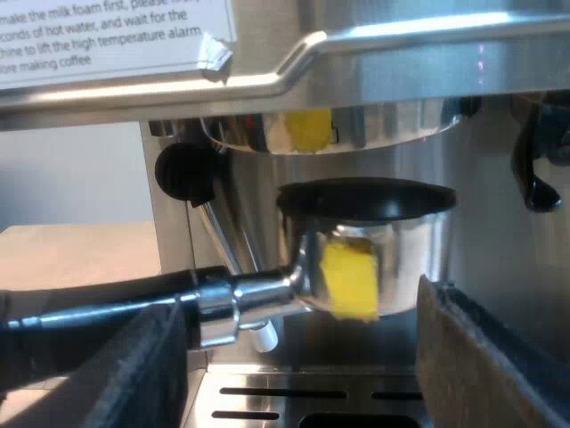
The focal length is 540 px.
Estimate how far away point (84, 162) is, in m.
0.853
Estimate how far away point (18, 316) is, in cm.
17.0
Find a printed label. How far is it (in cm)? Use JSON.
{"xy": [107, 36], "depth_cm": 12.9}
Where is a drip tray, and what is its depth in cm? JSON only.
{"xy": [267, 393], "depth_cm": 28.9}
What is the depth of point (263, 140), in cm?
16.4
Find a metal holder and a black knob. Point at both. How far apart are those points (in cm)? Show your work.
Metal holder: at (373, 258), depth ≈ 18.1 cm
Black knob: at (183, 175), depth ≈ 24.8 cm
Gap in the image plane ≈ 8.4 cm
Depth gap = 24.8 - 18.1 = 6.7 cm
Distance = √(gap in the image plane² + depth gap²) = √(8.4² + 6.7²) = 10.7 cm
